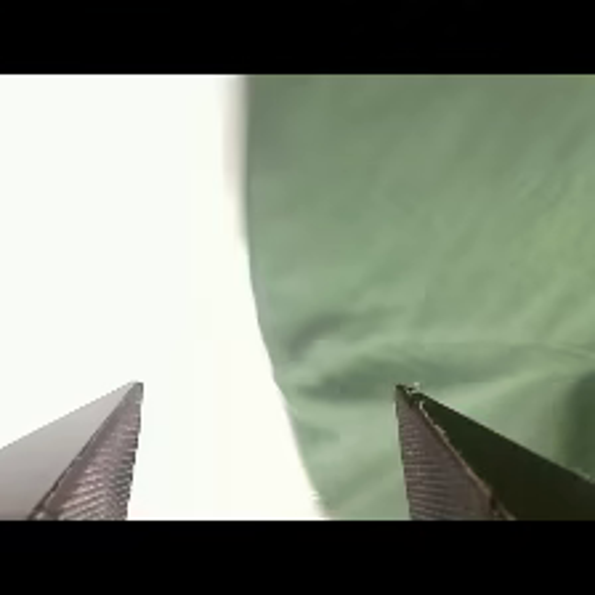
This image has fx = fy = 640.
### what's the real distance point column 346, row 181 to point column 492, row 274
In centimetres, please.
8.4 centimetres

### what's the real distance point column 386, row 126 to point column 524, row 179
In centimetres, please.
6.3 centimetres

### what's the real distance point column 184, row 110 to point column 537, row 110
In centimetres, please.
11.4 centimetres

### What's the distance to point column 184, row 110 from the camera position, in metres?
0.164 metres

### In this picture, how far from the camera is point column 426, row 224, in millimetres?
218 millimetres

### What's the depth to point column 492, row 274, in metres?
0.246 metres

